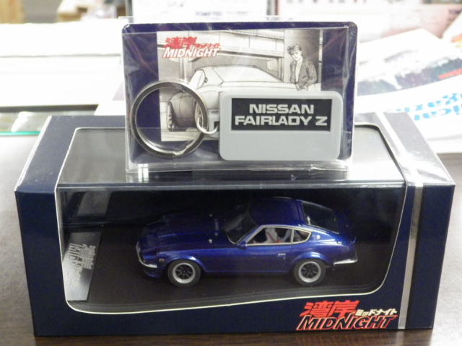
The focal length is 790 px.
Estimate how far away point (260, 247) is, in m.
0.33
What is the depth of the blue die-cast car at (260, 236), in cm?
34.8
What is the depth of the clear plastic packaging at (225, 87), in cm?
30.1
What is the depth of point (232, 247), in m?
0.33
